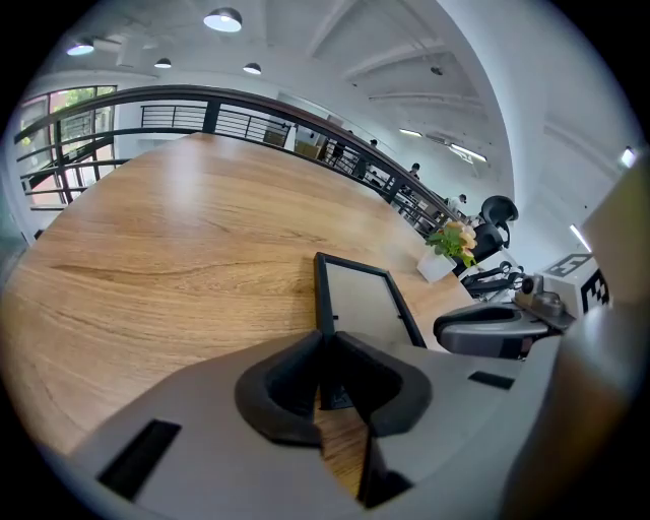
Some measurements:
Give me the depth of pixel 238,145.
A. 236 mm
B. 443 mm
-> B.
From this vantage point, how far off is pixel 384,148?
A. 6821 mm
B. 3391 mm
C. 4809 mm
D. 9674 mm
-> C.
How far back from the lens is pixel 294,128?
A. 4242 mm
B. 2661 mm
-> A.
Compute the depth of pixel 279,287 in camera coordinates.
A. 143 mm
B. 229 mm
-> A.
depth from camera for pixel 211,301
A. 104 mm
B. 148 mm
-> A.
